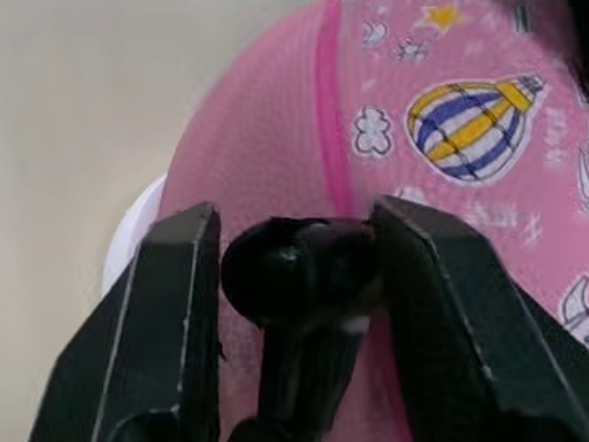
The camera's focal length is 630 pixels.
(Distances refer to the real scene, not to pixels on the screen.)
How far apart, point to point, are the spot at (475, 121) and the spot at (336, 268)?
Approx. 41 mm
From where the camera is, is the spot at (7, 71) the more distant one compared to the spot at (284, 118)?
Yes
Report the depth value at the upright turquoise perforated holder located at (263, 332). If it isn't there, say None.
None
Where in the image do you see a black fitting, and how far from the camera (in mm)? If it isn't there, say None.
(297, 275), 87 mm
